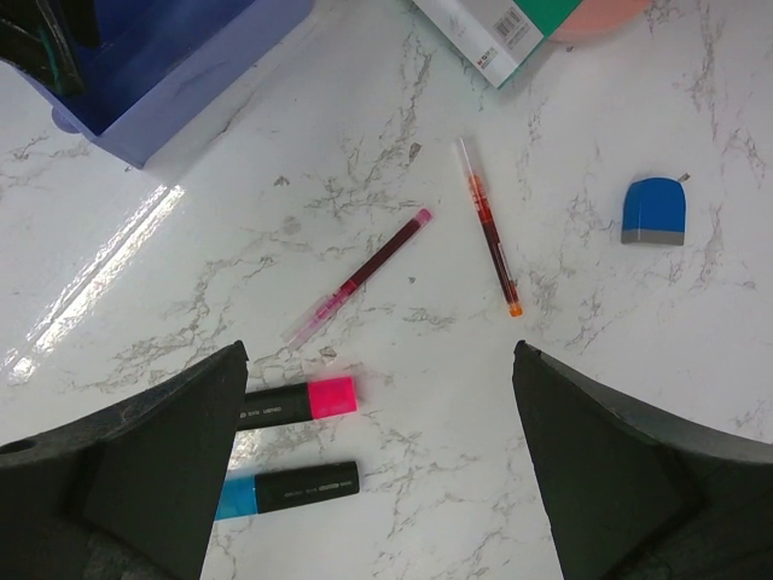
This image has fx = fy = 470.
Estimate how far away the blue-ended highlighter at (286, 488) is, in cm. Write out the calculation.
Real size ≈ 2.5 cm
Edge pixels: (284, 472), (289, 508)
Apparent size = √((289 - 284)² + (508 - 472)²) = 36 px
Distance = focal length × real size / apparent size = 470 × 2.5 / 36 = 32.6 cm
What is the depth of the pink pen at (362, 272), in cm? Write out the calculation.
Real size ≈ 14.2 cm
Edge pixels: (288, 345), (428, 210)
Apparent size = √((428 - 288)² + (345 - 210)²) = 194 px
Distance = focal length × real size / apparent size = 470 × 14.2 / 194 = 34.4 cm
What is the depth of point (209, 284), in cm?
33.2
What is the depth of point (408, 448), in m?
0.360
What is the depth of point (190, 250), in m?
0.330
